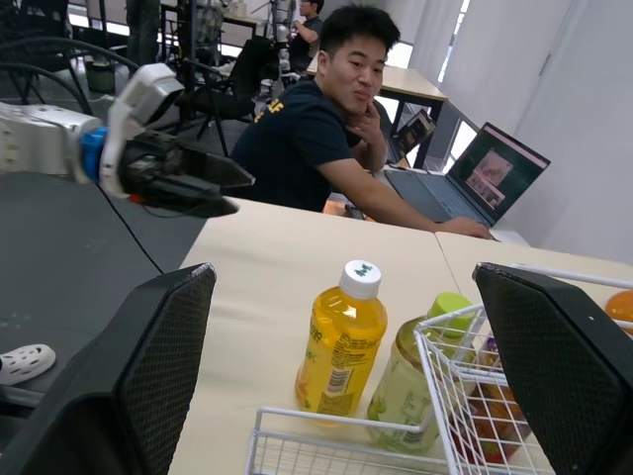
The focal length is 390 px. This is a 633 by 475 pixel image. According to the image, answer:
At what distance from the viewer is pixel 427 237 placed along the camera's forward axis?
684 mm

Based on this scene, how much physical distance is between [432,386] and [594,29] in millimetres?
1295

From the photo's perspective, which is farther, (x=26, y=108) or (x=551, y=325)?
(x=26, y=108)

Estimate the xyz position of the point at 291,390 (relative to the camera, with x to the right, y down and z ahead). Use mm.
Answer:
(-26, 146, 375)

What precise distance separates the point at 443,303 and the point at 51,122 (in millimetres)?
343

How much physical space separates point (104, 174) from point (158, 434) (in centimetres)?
29.9

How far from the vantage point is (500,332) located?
0.09m

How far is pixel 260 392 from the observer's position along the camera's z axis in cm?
36.7

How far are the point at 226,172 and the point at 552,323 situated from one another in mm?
339

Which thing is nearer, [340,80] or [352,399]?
[352,399]

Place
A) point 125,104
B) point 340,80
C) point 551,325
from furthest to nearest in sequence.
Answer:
point 340,80, point 125,104, point 551,325

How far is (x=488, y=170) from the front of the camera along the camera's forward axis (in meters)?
1.16

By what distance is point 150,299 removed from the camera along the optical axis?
0.238 feet

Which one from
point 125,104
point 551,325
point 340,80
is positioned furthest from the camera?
point 340,80

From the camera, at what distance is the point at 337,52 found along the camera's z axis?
3.008 feet

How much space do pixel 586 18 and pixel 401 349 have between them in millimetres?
1277

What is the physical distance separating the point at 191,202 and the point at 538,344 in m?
0.29

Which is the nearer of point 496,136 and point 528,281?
point 528,281

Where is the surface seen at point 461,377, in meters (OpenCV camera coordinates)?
(0.085, 0.082, 0.229)

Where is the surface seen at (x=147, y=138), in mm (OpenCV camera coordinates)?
(-144, -86, 326)

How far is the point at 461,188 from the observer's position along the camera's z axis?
1240 millimetres

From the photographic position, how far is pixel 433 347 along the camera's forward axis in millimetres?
219

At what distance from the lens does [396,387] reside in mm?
305
